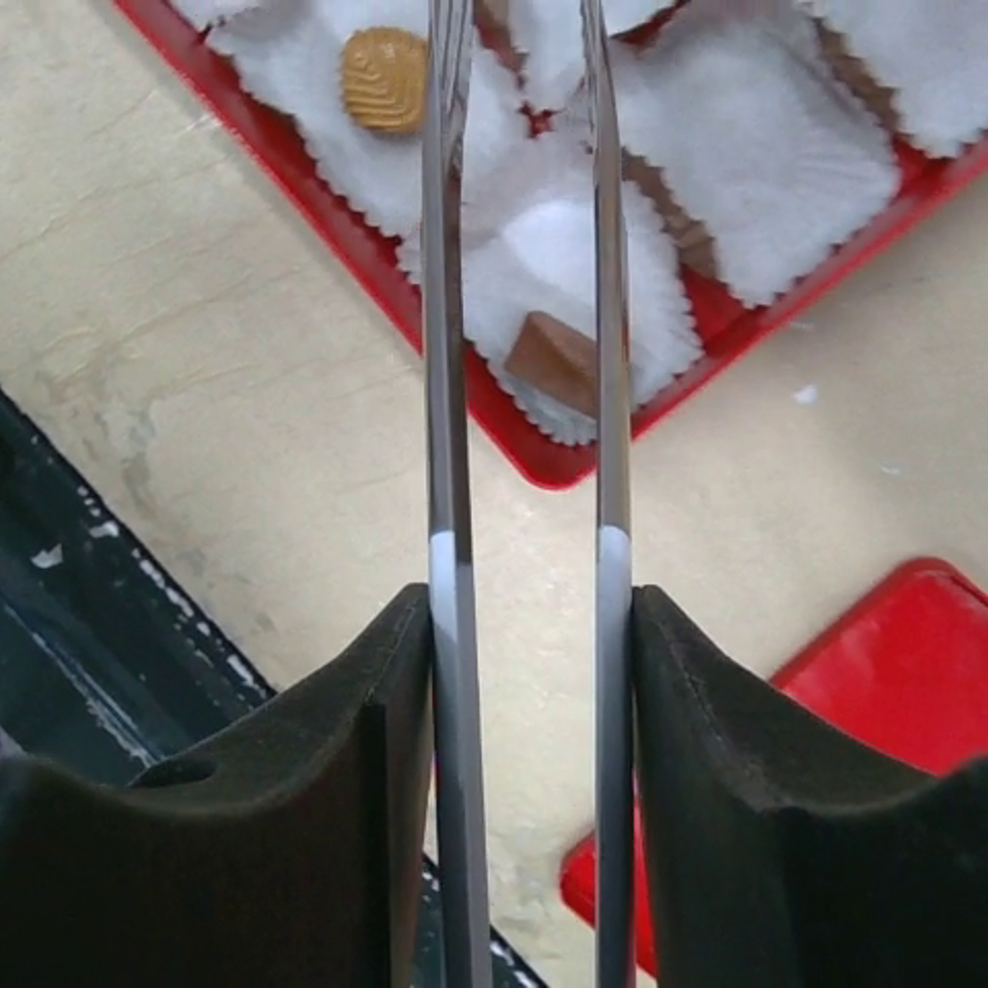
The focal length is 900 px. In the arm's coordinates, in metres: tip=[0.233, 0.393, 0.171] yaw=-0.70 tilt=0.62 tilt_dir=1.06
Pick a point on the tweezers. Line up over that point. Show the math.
Tweezers: pixel (614, 777)
Going straight down, the gripper lands at: (597, 431)
Error right in the picture ≈ 0.016 m
Error up in the picture ≈ -0.014 m
Picture right, in the arm's axes = (cos(yaw), sin(yaw)) = (cos(-0.70), sin(-0.70)) = (0.765, -0.644)
Picture up, in the arm's axes = (-sin(yaw), cos(yaw)) = (0.644, 0.765)
Move = error right × picture right + error up × picture up = 0.016 × (0.765, -0.644) + (-0.014) × (0.644, 0.765) = (0.003, -0.021) m
Target = tip + move = (0.233, 0.393) + (0.003, -0.021) = (0.236, 0.372) m
Distance to move = √(0.003² + (-0.021)²) = 0.021 m
Lined up before moving (within 0.02 m)? 0.021 ≥ 0.02, so no
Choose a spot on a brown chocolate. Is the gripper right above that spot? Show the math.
Brown chocolate: pixel (554, 359)
Going straight down, the gripper lands at: (597, 431)
Error right in the picture ≈ -0.013 m
Error up in the picture ≈ 0.022 m
Picture right, in the arm's axes = (cos(yaw), sin(yaw)) = (cos(-0.70), sin(-0.70)) = (0.765, -0.644)
Picture up, in the arm's axes = (-sin(yaw), cos(yaw)) = (0.644, 0.765)
Move = error right × picture right + error up × picture up = -0.013 × (0.765, -0.644) + 0.022 × (0.644, 0.765) = (0.004, 0.025) m
Target = tip + move = (0.233, 0.393) + (0.004, 0.025) = (0.237, 0.418) m
Distance to move = √(0.004² + 0.025²) = 0.025 m
Lined up (within 0.02 m)? 0.025 ≥ 0.02, so no
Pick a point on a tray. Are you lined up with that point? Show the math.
Tray: pixel (554, 464)
Going straight down, the gripper lands at: (597, 431)
Error right in the picture ≈ -0.012 m
Error up in the picture ≈ -0.009 m
Picture right, in the arm's axes = (cos(yaw), sin(yaw)) = (cos(-0.70), sin(-0.70)) = (0.765, -0.644)
Picture up, in the arm's axes = (-sin(yaw), cos(yaw)) = (0.644, 0.765)
Move = error right × picture right + error up × picture up = -0.012 × (0.765, -0.644) + (-0.009) × (0.644, 0.765) = (-0.015, 0.001) m
Target = tip + move = (0.233, 0.393) + (-0.015, 0.001) = (0.218, 0.394) m
Distance to move = √((-0.015)² + 0.001²) = 0.015 m
Lined up (within 0.02 m)? 0.015 < 0.02, so yes
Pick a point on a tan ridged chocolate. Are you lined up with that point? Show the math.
Tan ridged chocolate: pixel (383, 60)
Going straight down, the gripper lands at: (597, 431)
Error right in the picture ≈ -0.062 m
Error up in the picture ≈ 0.106 m
Picture right, in the arm's axes = (cos(yaw), sin(yaw)) = (cos(-0.70), sin(-0.70)) = (0.765, -0.644)
Picture up, in the arm's axes = (-sin(yaw), cos(yaw)) = (0.644, 0.765)
Move = error right × picture right + error up × picture up = -0.062 × (0.765, -0.644) + 0.106 × (0.644, 0.765) = (0.021, 0.121) m
Target = tip + move = (0.233, 0.393) + (0.021, 0.121) = (0.254, 0.514) m
Distance to move = √(0.021² + 0.121²) = 0.123 m
Lined up (within 0.02 m)? 0.123 ≥ 0.02, so no
